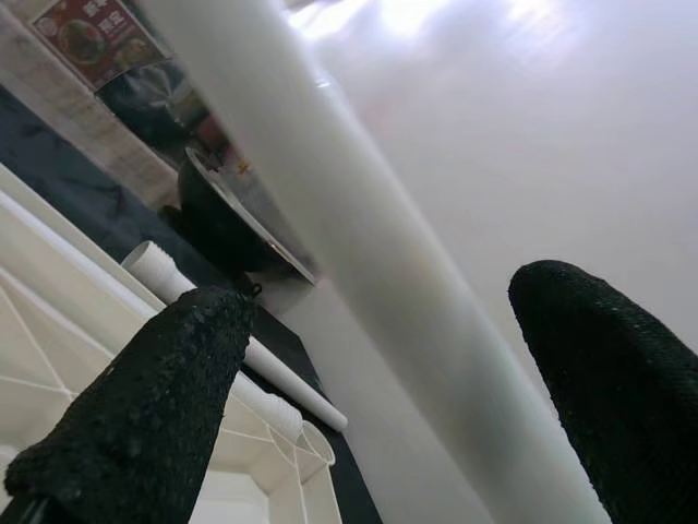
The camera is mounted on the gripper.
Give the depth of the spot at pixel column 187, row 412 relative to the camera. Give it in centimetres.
6.9cm

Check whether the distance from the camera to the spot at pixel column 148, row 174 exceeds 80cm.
yes

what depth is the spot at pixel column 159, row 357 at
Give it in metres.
0.066m

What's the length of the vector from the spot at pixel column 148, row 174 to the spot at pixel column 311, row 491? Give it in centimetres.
92.4cm

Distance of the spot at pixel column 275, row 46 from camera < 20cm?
yes

